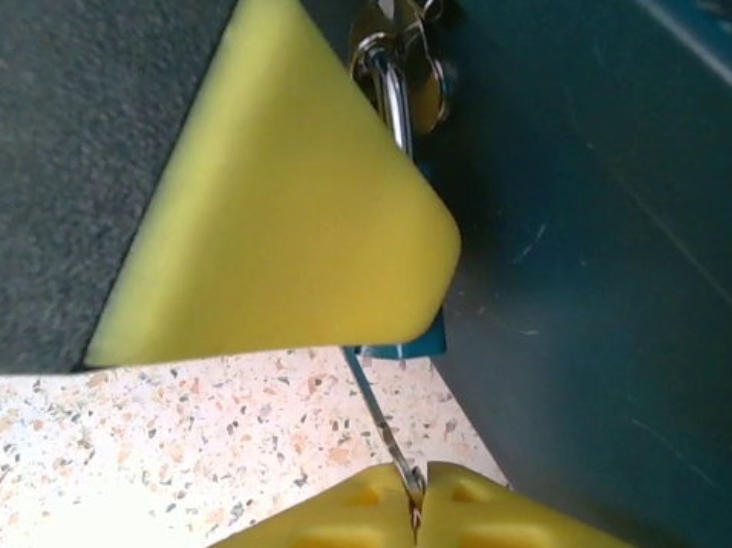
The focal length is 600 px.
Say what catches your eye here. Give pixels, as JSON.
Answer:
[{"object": "thin dark key", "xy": [383, 423]}]

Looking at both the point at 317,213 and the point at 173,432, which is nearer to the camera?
the point at 317,213

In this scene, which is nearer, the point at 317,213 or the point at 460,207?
the point at 317,213

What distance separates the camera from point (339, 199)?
0.200 ft

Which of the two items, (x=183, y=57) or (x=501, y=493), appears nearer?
(x=183, y=57)

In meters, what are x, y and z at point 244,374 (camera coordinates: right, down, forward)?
(-0.034, 0.028, 0.169)

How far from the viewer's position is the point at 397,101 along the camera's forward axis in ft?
0.264

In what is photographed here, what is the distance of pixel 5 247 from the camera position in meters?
0.047

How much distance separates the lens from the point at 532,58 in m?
0.063

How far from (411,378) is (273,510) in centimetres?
4.8

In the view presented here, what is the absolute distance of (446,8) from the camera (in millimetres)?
73

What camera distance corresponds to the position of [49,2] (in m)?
0.044

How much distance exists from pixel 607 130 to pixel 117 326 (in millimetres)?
50

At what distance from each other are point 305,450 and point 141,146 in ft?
0.401

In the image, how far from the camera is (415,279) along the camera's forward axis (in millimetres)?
73

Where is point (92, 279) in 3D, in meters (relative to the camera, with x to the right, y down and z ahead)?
(-0.022, 0.000, 0.050)

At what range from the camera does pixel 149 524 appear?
0.158m

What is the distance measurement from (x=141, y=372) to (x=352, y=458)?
0.067 metres
